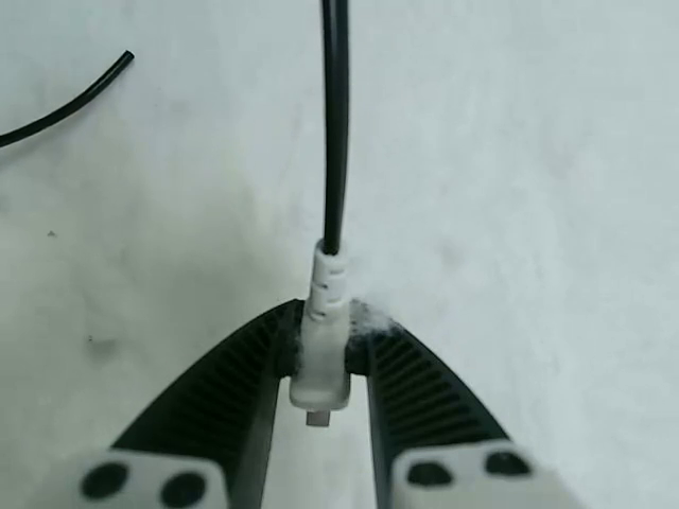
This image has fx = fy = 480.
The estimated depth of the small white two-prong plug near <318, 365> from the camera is 12.3 cm.
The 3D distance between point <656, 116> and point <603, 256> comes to 5.4 cm.
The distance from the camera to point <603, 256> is 16.5 cm.
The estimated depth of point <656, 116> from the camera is 16.9 cm.
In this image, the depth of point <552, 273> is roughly 16.5 cm.
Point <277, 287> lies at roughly 16.7 cm from the camera.
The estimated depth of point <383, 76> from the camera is 17.3 cm.
